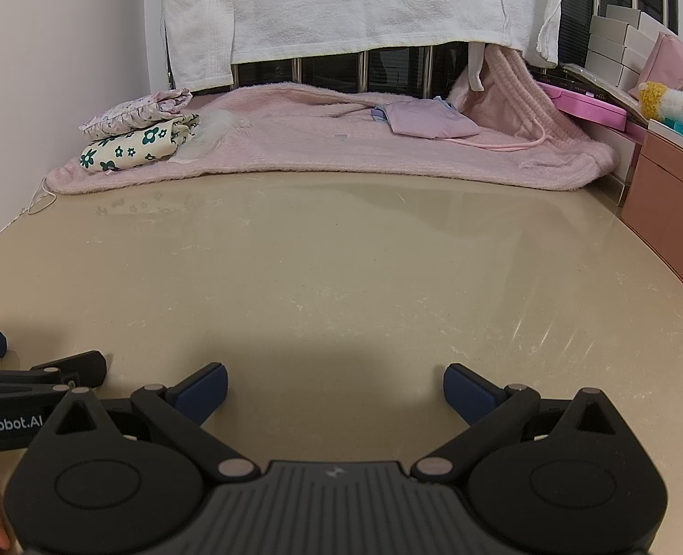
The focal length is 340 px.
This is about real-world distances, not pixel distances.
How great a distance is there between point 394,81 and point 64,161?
66.9cm

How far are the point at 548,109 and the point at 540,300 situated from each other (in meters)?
0.432

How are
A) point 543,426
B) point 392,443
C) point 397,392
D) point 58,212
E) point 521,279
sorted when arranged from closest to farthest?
point 543,426 < point 392,443 < point 397,392 < point 521,279 < point 58,212

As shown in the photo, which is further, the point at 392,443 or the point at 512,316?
the point at 512,316

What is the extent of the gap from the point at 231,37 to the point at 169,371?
59.7 centimetres

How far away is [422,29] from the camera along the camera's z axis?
45.5 centimetres

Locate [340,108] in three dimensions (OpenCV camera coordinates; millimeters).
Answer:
(-1, -307, 563)

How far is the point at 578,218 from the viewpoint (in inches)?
12.75

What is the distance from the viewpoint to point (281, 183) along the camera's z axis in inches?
14.09

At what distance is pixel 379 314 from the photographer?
0.660ft

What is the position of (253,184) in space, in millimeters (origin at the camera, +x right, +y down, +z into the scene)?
(-97, -104, 357)

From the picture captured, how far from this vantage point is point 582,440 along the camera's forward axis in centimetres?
5.3

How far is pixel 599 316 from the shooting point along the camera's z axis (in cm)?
19.6

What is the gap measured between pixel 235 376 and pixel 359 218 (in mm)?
181

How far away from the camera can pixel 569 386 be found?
0.153m

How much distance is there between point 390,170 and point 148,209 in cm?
27.7

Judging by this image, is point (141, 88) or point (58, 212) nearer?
point (58, 212)

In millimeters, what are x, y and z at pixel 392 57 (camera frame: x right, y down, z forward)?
(105, -452, 585)

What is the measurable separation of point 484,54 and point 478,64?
0.086ft

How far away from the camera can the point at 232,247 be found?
259 mm

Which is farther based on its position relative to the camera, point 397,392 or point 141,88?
point 141,88

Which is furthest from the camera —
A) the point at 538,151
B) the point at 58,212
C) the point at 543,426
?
the point at 538,151

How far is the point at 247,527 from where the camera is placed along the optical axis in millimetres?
39
